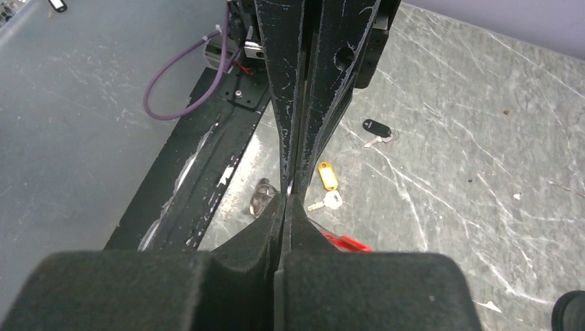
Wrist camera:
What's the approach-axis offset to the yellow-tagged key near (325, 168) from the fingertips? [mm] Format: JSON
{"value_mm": 218}

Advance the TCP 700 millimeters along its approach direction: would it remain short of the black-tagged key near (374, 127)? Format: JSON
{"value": false}

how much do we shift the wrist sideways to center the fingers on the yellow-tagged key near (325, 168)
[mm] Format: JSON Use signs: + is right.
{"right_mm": 49}

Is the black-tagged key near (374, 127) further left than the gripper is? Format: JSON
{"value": false}

